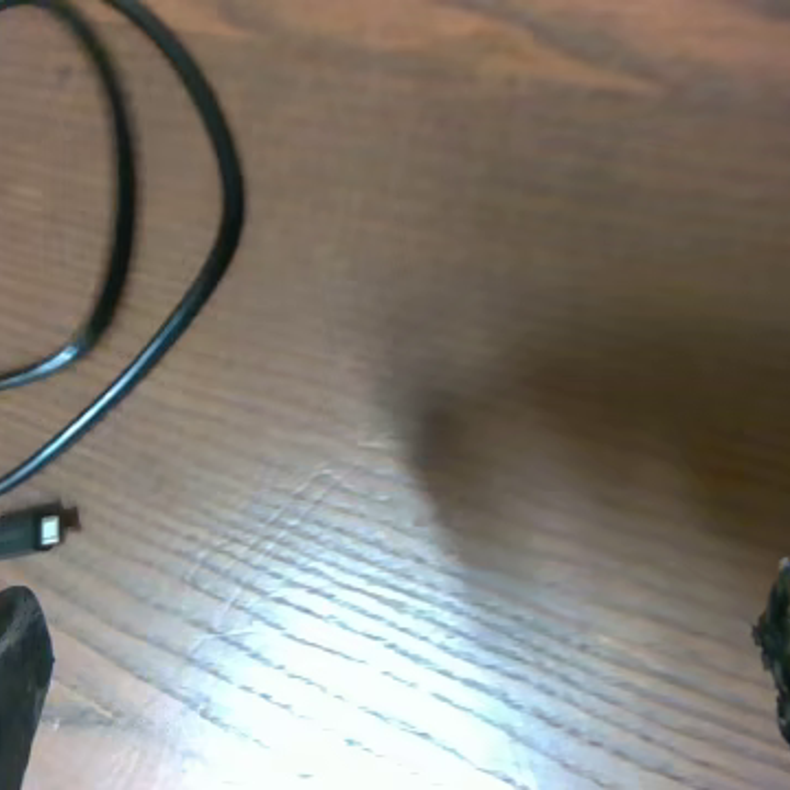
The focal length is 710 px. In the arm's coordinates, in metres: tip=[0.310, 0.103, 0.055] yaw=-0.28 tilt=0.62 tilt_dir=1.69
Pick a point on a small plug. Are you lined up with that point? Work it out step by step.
Small plug: at (25, 534)
Going straight down, the gripper lands at: (467, 589)
Offset right in the picture ≈ -0.120 m
Offset up in the picture ≈ 0.009 m
Picture right, in the arm's axes = (cos(yaw), sin(yaw)) = (cos(-0.28), sin(-0.28)) = (0.961, -0.276)
Picture up, in the arm's axes = (-sin(yaw), cos(yaw)) = (0.276, 0.961)
Move = offset right * picture right + offset up * picture up = -0.120 * (0.961, -0.276) + 0.009 * (0.276, 0.961) = (-0.113, 0.042) m
Goal = tip + move = (0.310, 0.103) + (-0.113, 0.042) = (0.197, 0.145) m
Length of the move = sqrt((-0.113)^2 + 0.042^2) = 0.121 m
Lined up (within 0.02 m)? 0.121 >= 0.02, so no
